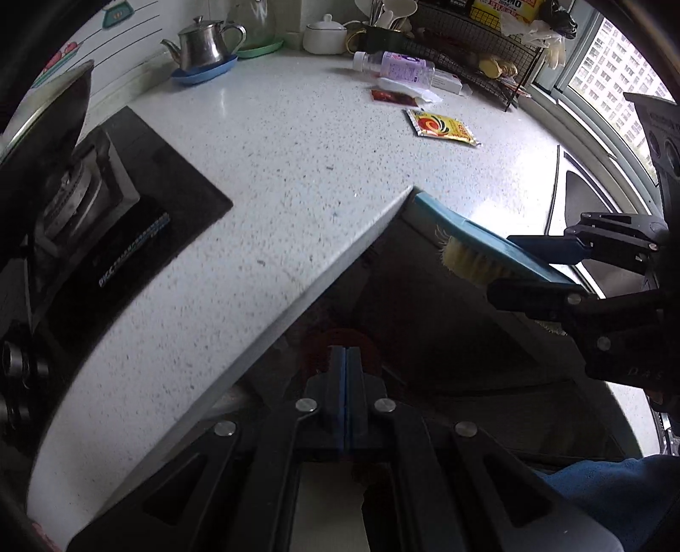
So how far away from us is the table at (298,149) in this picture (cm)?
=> around 23.6 centimeters
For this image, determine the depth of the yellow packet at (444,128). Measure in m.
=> around 0.285 meters
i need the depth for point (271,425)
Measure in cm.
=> around 7.0 centimeters
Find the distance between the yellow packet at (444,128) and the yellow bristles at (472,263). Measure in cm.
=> around 26.7 centimeters
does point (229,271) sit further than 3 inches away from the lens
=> yes
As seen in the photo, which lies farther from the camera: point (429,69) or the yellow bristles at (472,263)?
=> point (429,69)
